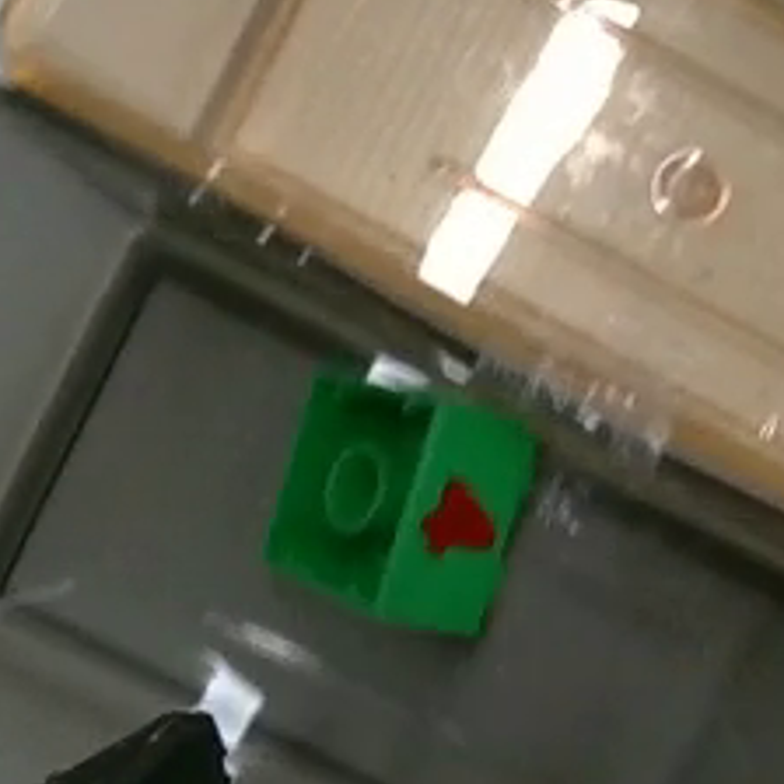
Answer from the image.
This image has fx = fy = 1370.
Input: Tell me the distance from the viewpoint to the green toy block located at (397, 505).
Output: 19.9 cm
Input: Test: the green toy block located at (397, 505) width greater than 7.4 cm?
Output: nope
